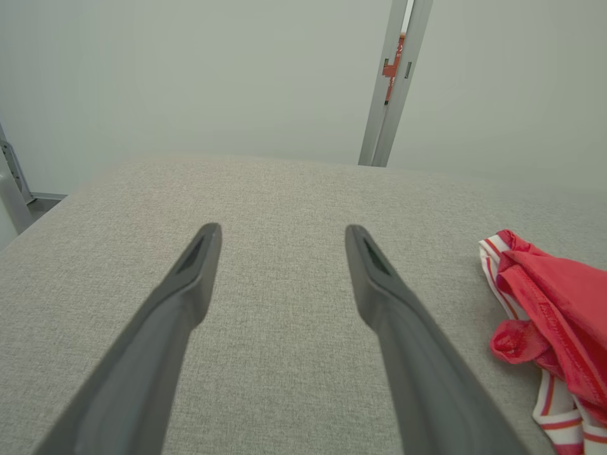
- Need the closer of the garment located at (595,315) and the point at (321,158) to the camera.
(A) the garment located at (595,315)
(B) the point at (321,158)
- (A) the garment located at (595,315)
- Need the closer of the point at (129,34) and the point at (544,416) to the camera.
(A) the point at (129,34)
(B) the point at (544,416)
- (B) the point at (544,416)
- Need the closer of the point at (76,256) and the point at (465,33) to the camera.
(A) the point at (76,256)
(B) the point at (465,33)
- (A) the point at (76,256)
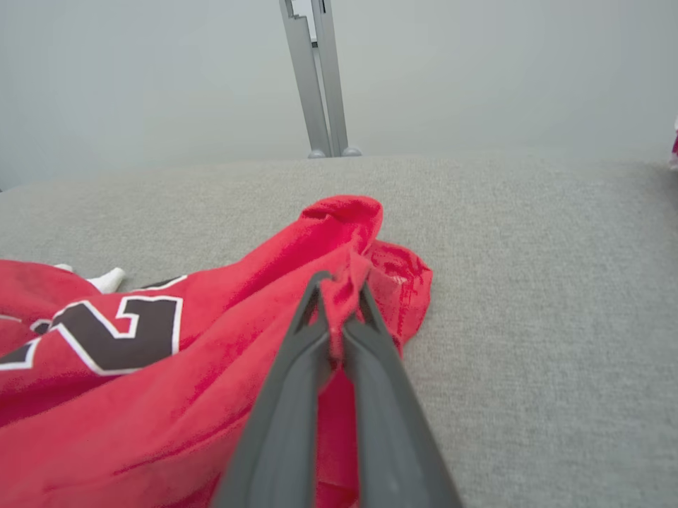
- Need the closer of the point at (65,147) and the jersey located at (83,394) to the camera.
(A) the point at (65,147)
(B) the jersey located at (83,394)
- (B) the jersey located at (83,394)
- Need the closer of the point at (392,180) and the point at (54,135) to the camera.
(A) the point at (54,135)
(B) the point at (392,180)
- (B) the point at (392,180)
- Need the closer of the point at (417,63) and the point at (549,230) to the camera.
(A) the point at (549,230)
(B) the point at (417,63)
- (A) the point at (549,230)
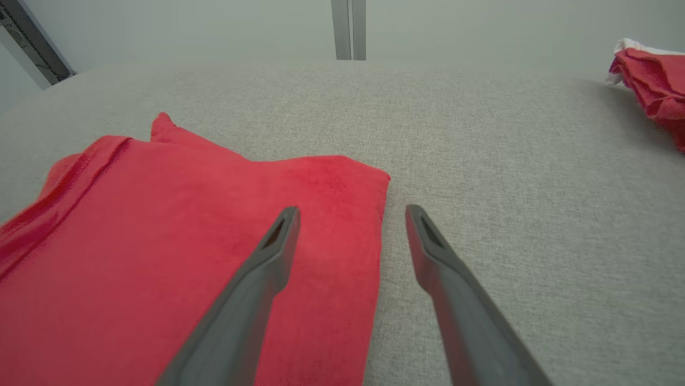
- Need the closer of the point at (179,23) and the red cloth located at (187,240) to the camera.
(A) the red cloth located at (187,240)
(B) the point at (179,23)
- (A) the red cloth located at (187,240)
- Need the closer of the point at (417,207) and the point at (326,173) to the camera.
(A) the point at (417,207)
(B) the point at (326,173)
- (A) the point at (417,207)
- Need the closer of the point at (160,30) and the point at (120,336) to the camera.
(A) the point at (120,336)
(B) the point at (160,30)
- (A) the point at (120,336)
